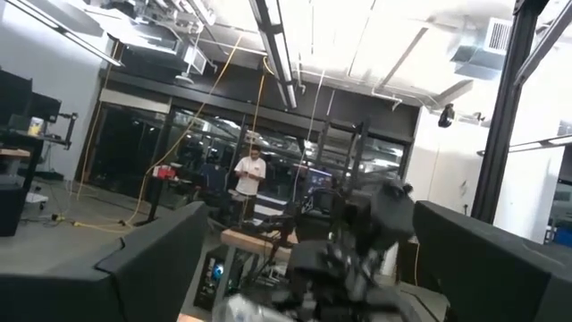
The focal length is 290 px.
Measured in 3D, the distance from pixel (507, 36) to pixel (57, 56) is 5.9 m.
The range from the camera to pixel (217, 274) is 2.5 m.
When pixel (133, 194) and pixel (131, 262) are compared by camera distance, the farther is pixel (133, 194).
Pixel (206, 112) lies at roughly 5.1 m from the camera.
